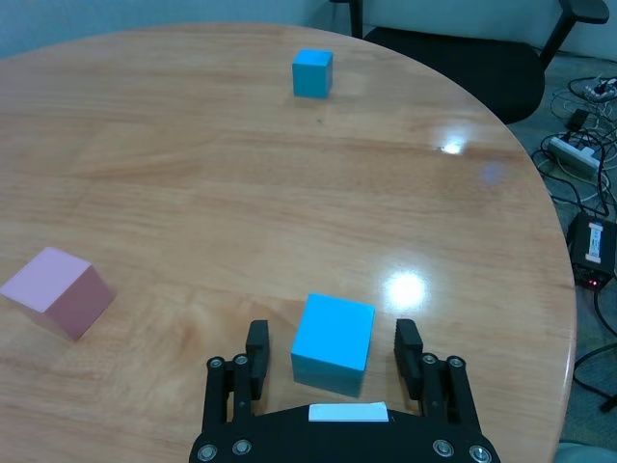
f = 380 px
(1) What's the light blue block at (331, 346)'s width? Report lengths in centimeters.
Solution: about 2.9 cm
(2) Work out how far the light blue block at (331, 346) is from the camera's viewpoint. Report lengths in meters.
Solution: about 0.151 m
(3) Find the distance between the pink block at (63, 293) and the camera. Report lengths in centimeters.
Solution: about 17.3 cm
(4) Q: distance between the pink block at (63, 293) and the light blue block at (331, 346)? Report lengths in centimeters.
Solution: about 12.6 cm
